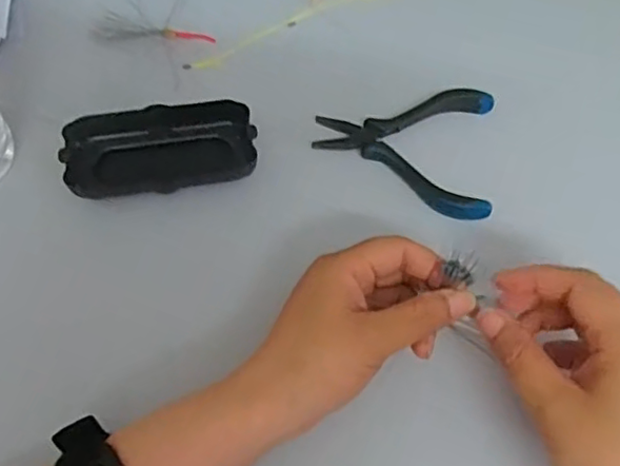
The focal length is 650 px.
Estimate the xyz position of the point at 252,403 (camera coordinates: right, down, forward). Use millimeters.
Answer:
(-26, 76, 289)

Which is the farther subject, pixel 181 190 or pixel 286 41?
pixel 286 41

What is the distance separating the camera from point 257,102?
42.0 cm

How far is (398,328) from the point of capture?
1.010 ft

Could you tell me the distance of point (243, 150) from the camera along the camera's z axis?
392 millimetres

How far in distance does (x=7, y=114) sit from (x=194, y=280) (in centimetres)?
16.2

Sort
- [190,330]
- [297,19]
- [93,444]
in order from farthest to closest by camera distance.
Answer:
[297,19]
[190,330]
[93,444]

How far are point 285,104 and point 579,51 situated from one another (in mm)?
226

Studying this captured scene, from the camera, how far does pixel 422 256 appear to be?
32.0 centimetres

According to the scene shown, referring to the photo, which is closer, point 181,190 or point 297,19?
point 181,190

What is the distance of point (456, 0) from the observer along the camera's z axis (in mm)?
484

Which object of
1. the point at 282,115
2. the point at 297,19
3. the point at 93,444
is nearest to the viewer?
the point at 93,444

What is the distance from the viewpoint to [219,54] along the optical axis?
0.442 metres

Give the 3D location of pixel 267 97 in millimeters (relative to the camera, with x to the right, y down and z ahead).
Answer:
(-28, -89, 424)

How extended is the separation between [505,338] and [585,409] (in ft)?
0.150

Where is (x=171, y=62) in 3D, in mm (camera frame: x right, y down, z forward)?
(-93, -114, 433)

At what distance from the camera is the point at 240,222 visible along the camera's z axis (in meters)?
0.384

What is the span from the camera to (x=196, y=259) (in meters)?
0.380

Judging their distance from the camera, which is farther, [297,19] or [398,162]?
[297,19]

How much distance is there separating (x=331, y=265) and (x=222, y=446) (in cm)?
9.7

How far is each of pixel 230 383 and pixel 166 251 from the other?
0.114 m

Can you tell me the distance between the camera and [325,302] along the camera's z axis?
306 millimetres

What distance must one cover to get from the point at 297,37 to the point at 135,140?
140 mm
